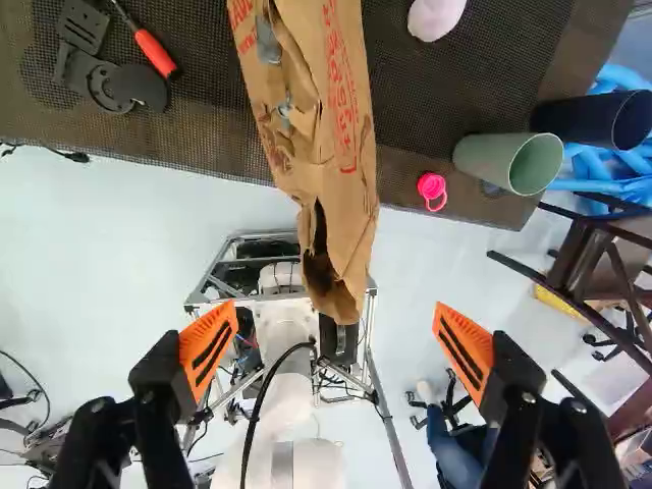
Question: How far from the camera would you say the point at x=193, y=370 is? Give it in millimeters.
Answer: approx. 122 millimeters

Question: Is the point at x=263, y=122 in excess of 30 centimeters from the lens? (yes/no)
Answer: yes

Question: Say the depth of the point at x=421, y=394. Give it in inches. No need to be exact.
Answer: approx. 76 inches

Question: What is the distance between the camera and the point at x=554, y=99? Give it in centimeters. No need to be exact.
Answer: approx. 48 centimeters

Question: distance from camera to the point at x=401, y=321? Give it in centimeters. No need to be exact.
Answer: approx. 161 centimeters

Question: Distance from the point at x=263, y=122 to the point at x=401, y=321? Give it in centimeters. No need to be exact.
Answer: approx. 150 centimeters

